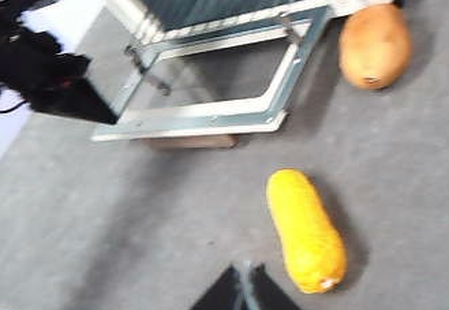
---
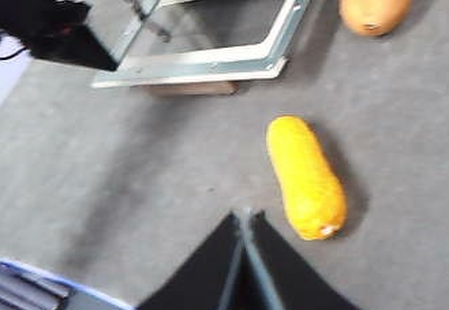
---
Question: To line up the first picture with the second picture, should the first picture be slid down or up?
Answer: up

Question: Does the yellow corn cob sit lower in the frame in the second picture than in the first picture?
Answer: no

